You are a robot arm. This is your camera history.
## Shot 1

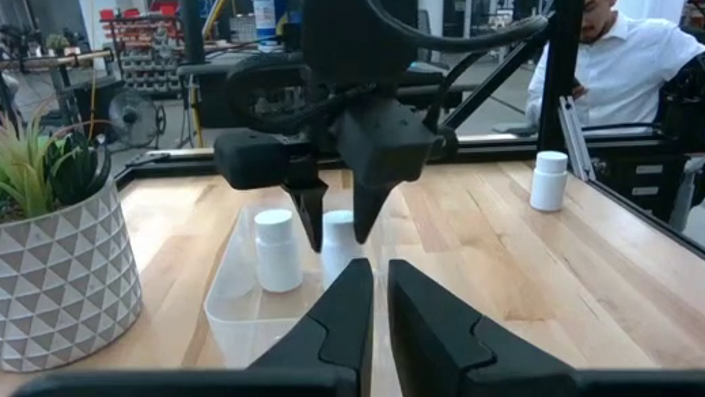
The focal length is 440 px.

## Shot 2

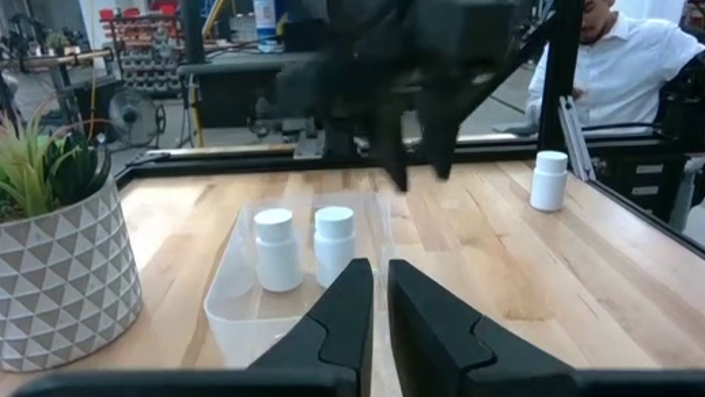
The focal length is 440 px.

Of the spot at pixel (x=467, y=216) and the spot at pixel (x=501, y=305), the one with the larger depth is the spot at pixel (x=467, y=216).
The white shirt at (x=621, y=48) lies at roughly 117.9 centimeters from the camera.
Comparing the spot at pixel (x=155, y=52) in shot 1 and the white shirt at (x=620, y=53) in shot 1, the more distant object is the spot at pixel (x=155, y=52) in shot 1.
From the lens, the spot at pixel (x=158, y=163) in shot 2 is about 76.0 centimeters away.
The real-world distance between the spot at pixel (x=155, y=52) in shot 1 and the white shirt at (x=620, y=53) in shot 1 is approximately 390.3 centimeters.
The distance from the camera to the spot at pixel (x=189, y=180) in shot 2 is 72.4 centimeters.
